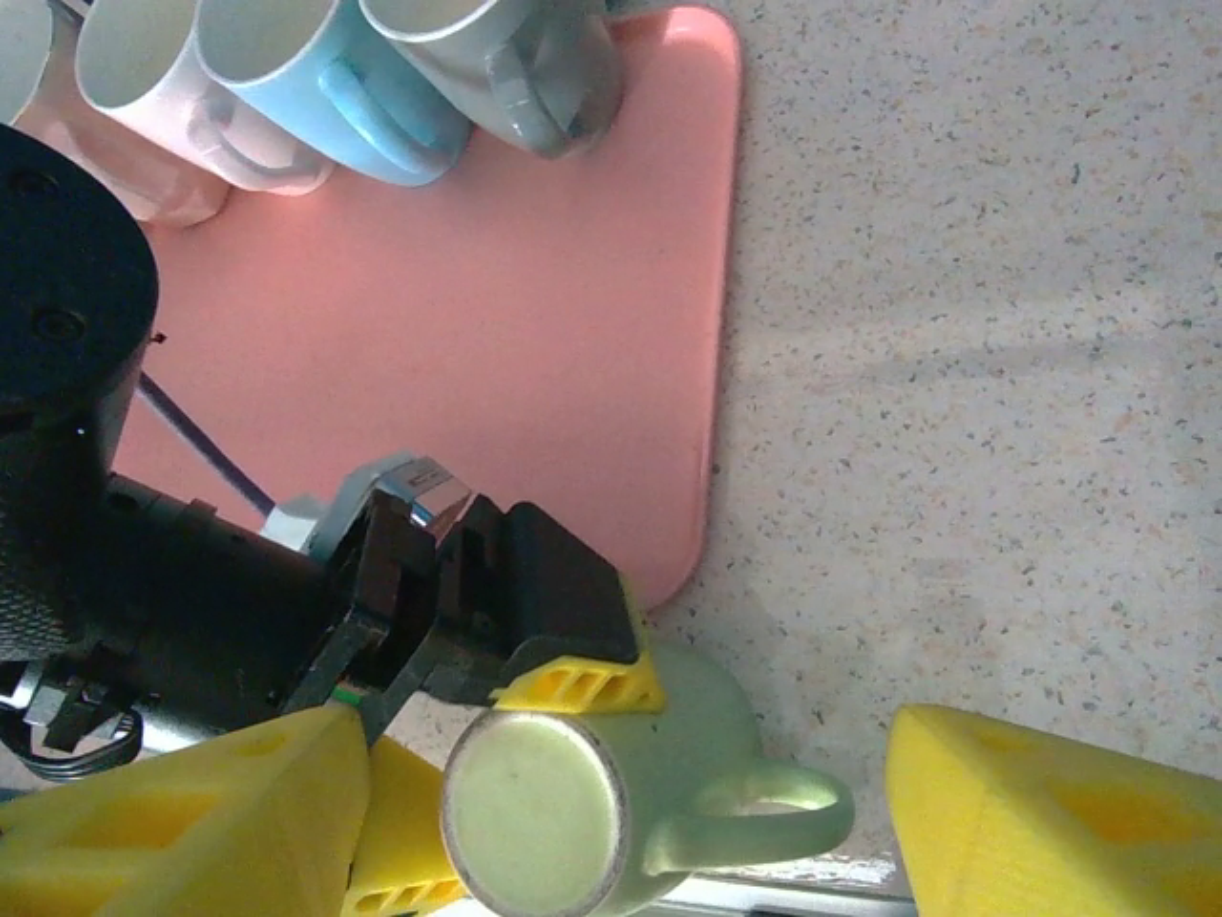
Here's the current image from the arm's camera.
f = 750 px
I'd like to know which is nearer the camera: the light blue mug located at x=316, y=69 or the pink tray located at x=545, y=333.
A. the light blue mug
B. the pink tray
A. the light blue mug
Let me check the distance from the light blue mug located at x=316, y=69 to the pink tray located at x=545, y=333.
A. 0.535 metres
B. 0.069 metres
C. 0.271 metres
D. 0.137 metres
D. 0.137 metres
